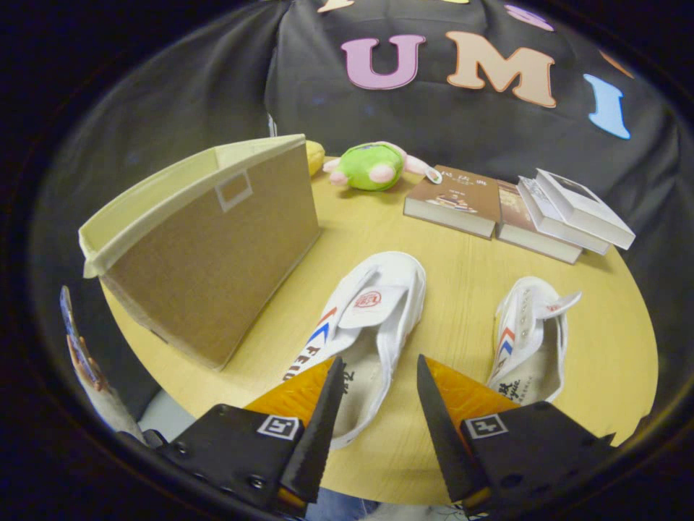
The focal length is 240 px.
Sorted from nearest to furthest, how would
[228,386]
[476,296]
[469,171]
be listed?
[228,386], [476,296], [469,171]

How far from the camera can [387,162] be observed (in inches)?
16.38

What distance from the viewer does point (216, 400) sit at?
0.161 m

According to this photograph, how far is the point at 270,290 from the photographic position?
0.274 m

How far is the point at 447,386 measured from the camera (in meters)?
0.094

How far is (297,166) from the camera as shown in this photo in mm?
272

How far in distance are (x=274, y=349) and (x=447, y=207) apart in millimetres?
351

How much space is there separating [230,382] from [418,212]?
1.320ft

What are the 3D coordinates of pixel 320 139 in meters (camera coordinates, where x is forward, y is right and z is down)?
(0.872, -0.132, -0.577)

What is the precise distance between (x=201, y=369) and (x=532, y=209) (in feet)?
1.922

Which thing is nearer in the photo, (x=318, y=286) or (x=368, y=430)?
(x=368, y=430)

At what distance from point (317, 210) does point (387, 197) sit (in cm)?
15.6

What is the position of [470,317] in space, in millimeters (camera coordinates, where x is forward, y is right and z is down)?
(233, 137, 73)

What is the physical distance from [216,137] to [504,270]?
3.422 ft

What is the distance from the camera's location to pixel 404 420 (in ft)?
0.488

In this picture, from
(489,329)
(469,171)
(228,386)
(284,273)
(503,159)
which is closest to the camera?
(228,386)

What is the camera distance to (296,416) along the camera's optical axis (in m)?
0.076

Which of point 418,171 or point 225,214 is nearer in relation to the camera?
point 225,214

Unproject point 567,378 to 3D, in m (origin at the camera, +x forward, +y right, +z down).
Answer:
(0.142, 0.238, 0.153)

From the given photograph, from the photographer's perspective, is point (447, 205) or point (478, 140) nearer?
point (447, 205)

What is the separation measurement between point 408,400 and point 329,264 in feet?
0.693

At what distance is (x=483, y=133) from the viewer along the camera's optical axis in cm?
59.2

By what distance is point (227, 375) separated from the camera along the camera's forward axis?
7.28 inches
